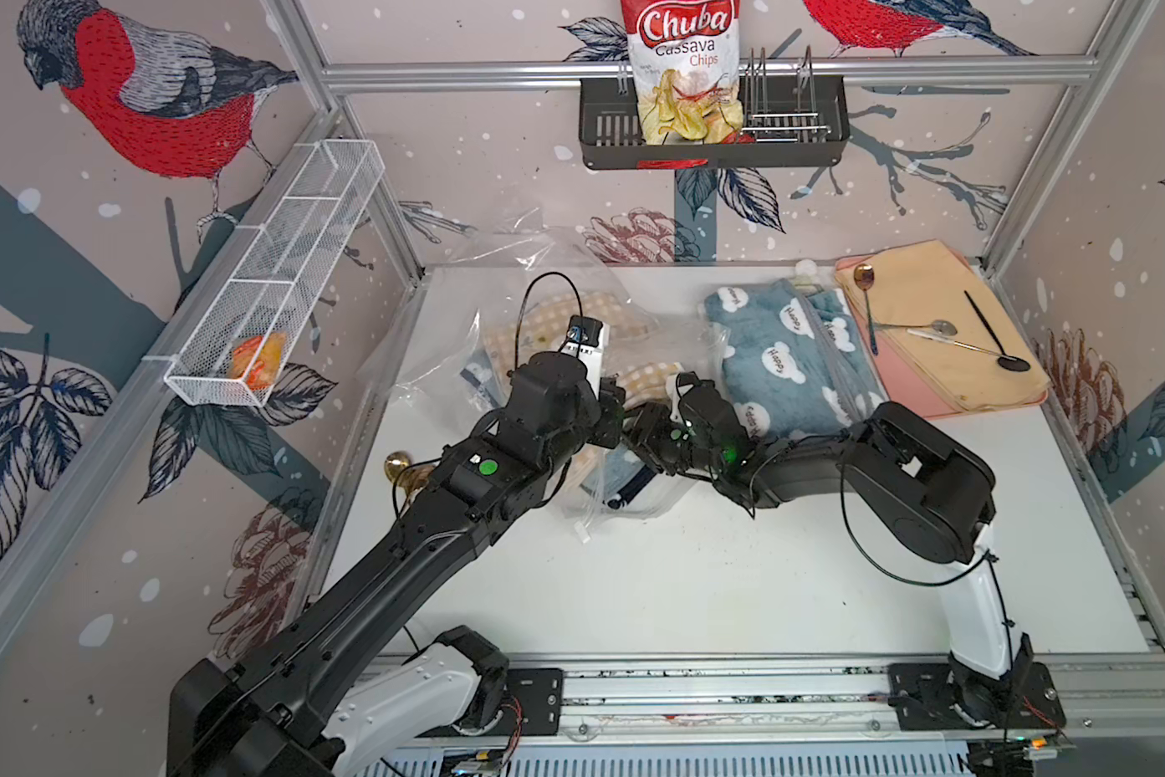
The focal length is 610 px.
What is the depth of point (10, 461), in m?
0.53
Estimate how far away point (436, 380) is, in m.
1.05
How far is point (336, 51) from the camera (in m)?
0.94
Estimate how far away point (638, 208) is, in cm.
120.1
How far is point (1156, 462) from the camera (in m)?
0.87
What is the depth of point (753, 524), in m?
0.89
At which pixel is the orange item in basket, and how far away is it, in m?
(258, 359), 0.675 m
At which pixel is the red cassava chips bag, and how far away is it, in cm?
(682, 23), 83.1 cm
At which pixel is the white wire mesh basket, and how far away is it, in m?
(286, 258), 0.817 m
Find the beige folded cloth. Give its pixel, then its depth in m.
(938, 309), 1.160 m
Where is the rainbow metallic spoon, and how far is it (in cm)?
(864, 275), 118.7 cm
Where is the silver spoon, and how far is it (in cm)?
(944, 327), 112.6 cm
